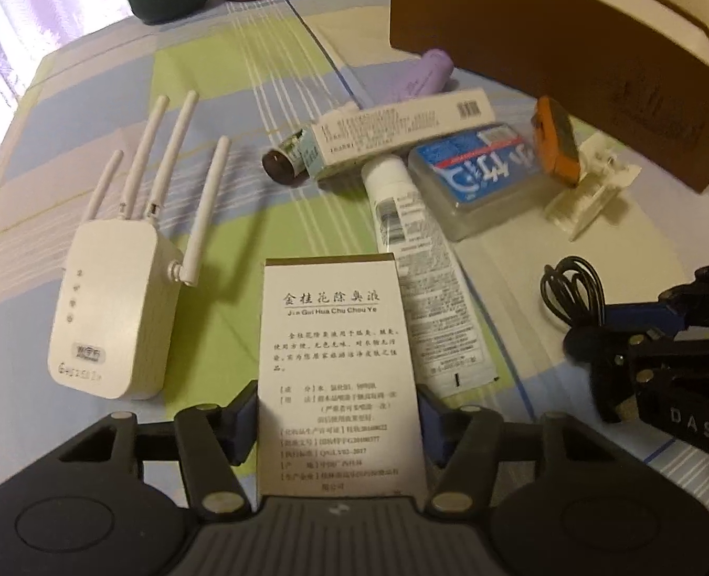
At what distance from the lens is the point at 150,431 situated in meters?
0.087

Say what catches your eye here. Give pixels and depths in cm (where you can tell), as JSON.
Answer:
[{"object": "open brown cardboard box", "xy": [560, 57], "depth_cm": 24.7}, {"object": "white Wi-Fi extender", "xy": [108, 309], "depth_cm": 15.4}, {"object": "orange knife", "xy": [554, 136], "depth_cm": 20.2}, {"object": "blue-labelled clear case", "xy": [481, 178]}, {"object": "purple cylinder", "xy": [429, 75], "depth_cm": 26.5}, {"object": "cable", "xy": [573, 293]}]

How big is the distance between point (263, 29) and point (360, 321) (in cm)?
38.0

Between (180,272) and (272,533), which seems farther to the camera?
(180,272)

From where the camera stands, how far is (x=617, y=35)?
0.198 meters

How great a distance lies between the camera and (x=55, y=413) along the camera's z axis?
0.167m

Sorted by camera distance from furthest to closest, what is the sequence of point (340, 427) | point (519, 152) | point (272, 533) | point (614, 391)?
point (519, 152), point (614, 391), point (340, 427), point (272, 533)

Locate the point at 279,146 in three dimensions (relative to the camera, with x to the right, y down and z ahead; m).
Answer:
(-0.045, -0.088, 0.229)

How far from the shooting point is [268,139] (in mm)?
265

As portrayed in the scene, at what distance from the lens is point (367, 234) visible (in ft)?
0.738

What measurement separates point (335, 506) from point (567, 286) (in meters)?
0.171

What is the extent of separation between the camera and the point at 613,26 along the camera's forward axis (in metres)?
0.194

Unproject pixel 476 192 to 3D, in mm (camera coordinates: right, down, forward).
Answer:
(66, -52, 201)

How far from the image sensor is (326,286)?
154 millimetres

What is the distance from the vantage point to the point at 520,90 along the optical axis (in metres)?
0.296

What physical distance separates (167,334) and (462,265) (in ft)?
0.530

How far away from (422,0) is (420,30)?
3.3cm
